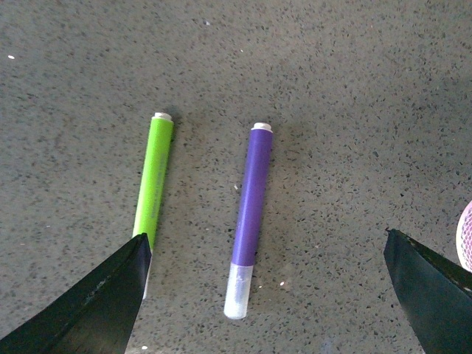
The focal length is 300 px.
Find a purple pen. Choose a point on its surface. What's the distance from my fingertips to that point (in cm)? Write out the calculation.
Where the fingertips would meet: pixel (261, 243), depth ~ 10.2 cm
Purple pen: pixel (243, 259), depth ~ 19.1 cm
Ahead = object depth - fingertip depth = 19.1 - 10.2 = 8.9 cm
Right of the fingertips ~ -0.4 cm
Down from the fingertips ~ 3.0 cm
Total distance = sqrt(ahead**2 + right**2 + down**2) = sqrt(8.9**2 + (-0.4)**2 + 3.0**2) = 9.4 cm
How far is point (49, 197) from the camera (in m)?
0.218
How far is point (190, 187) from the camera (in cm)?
20.9
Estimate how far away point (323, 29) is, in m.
0.210
